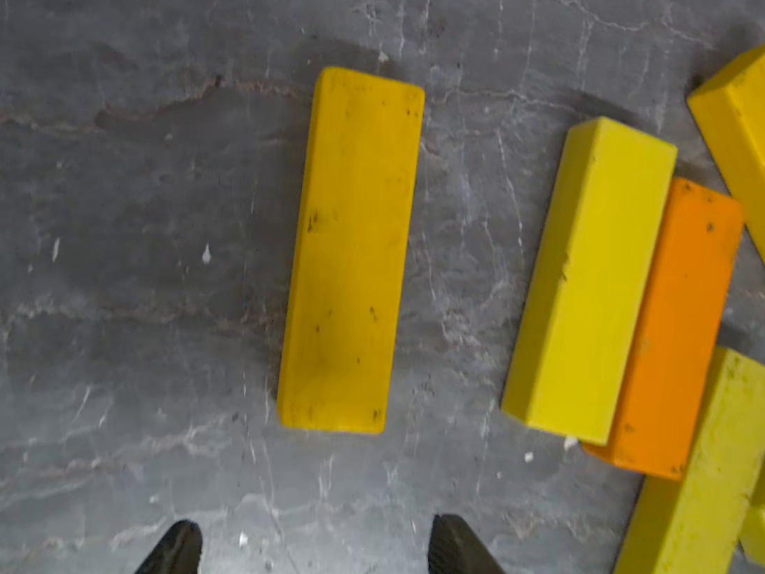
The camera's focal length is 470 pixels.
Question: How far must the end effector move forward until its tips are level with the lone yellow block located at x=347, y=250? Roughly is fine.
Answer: Approximately 0.06 metres.

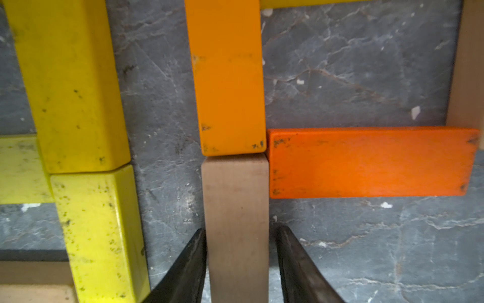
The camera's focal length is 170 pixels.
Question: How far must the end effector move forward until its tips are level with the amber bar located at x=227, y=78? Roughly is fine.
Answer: Approximately 0.01 metres.

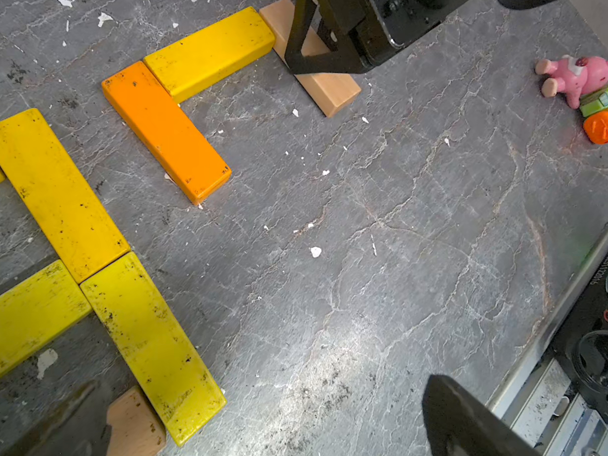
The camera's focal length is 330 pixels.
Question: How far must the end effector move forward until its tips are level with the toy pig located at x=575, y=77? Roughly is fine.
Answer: Approximately 0.28 metres.

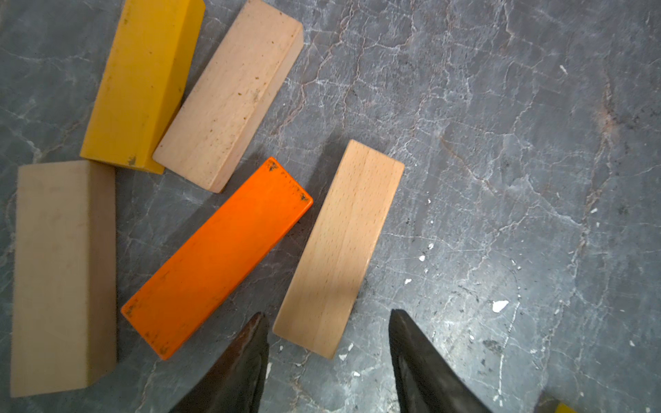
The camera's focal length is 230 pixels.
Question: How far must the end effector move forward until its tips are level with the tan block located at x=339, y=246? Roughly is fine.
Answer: Approximately 0.02 metres.

